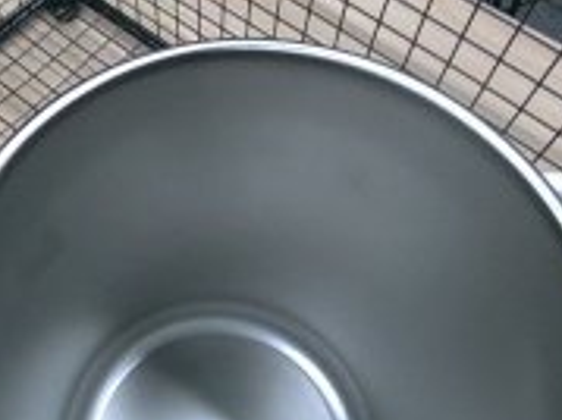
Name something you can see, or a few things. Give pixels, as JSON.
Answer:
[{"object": "steel cup", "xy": [284, 315]}]

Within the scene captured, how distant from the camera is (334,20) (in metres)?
0.333

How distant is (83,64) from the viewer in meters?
0.307

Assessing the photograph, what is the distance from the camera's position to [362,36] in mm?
330

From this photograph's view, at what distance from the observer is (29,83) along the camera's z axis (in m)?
0.301

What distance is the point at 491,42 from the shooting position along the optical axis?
1.100 ft
